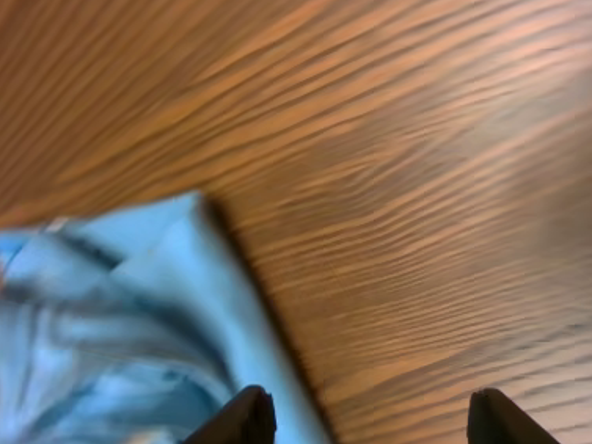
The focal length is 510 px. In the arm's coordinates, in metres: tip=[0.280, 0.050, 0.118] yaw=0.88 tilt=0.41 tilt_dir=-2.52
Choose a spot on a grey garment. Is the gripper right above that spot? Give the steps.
Grey garment: at (120, 330)
Going straight down, the gripper lands at: (494, 223)
Gap right in the image ≈ -0.174 m
Gap up in the image ≈ -0.069 m
Image right, in the arm's axes = (cos(yaw), sin(yaw)) = (cos(0.88), sin(0.88)) = (0.637, 0.771)
Image up, in the arm's axes = (-sin(yaw), cos(yaw)) = (-0.771, 0.637)
Move = gap right · image right + gap up · image up = -0.174 · (0.637, 0.771) + (-0.069) · (-0.771, 0.637) = (-0.058, -0.178) m
Goal = tip + move = (0.280, 0.050) + (-0.058, -0.178) = (0.222, -0.128) m
Distance to move = √((-0.058)² + (-0.178)²) = 0.187 m
Lined up (within 0.02 m)? 0.187 ≥ 0.02, so no
